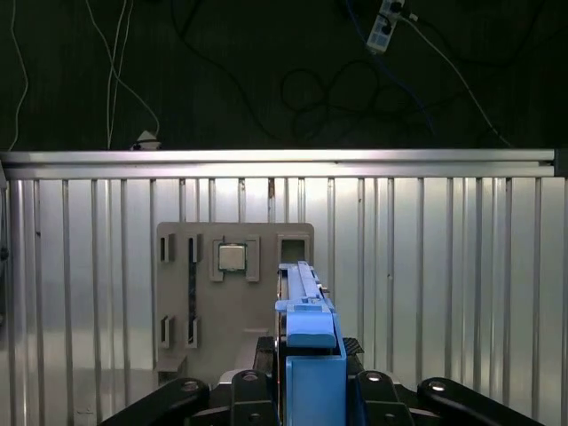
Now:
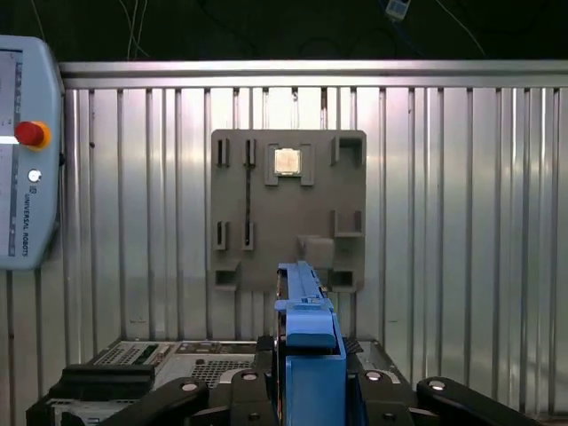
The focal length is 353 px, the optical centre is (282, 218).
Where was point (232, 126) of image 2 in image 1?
[179, 218]
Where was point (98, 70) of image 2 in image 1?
[42, 160]
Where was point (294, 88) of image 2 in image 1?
[241, 178]
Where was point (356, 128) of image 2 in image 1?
[304, 220]
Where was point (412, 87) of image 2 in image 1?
[361, 177]
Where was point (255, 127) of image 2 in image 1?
[201, 219]
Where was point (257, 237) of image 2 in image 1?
[202, 334]
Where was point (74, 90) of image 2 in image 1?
[19, 180]
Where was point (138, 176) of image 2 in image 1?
[85, 267]
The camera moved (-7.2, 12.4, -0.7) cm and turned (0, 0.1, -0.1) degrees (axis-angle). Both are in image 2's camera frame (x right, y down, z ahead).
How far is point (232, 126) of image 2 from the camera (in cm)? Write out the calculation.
Same point in image 1: (179, 218)
Lens distortion: small
Corrected for the turn = (179, 218) rotated by (0, -0.1, 0.1) degrees = (178, 218)
Parallax in y = 218 - 126 = 92 px
Pixels from centre = 218 - 218 = 0 px
Depth = (focal length * move down - pixels from centre * move ahead) / parallax = (353 * 12.4 - 0 * (-0.7)) / 92 = (4377.2 - 0) / 92 = 4377.2 / 92 = 47.6 cm
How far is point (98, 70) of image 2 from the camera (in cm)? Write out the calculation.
Same point in image 1: (42, 160)
Lens distortion: small
Corrected for the turn = (42, 160) rotated by (0, -0.1, 0.1) degrees = (41, 160)
Parallax in y = 160 - 70 = 90 px
Pixels from centre = 160 - 218 = -58 px
Depth = (focal length * move down - pixels from centre * move ahead) / parallax = (353 * 12.4 - (-58) * (-0.7)) / 90 = (4377.2 - 40.6) / 90 = 4336.6 / 90 = 48.2 cm
